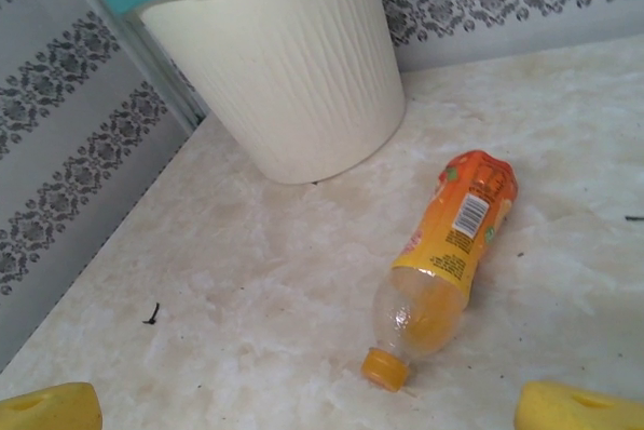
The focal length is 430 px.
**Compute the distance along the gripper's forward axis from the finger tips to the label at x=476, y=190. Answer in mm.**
244mm

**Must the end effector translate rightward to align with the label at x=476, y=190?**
Yes

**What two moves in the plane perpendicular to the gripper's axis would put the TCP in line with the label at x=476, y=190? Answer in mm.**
133mm to the right / 34mm down

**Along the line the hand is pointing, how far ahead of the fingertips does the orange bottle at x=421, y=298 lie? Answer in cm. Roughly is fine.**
18cm

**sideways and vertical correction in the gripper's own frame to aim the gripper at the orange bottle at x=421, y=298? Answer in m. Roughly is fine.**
0.08m to the right / 0.09m down

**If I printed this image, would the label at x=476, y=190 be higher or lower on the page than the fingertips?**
Higher

